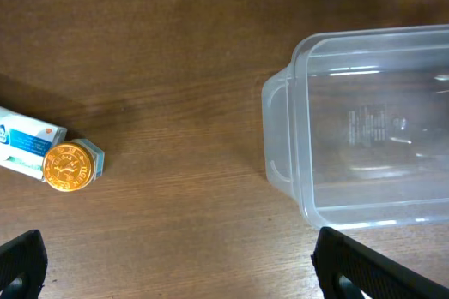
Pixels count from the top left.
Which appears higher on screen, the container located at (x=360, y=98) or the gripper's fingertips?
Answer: The container located at (x=360, y=98) is higher in the image.
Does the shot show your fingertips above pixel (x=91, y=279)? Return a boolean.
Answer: True.
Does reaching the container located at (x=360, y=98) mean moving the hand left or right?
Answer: Right, judging by the image.
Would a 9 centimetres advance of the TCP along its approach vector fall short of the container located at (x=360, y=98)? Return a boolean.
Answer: true
